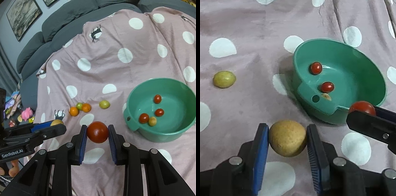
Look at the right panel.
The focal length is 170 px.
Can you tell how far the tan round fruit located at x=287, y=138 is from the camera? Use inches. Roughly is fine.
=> 4 inches, roughly.
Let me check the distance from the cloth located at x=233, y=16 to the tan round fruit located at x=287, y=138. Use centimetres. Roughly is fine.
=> About 35 centimetres.
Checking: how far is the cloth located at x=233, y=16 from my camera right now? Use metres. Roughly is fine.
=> 0.36 metres.
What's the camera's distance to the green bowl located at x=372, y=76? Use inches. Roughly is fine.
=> It's about 14 inches away.
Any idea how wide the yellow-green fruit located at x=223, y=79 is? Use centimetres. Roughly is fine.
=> I'd put it at 3 centimetres.
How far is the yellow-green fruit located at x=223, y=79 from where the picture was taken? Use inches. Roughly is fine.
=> Somewhere near 12 inches.
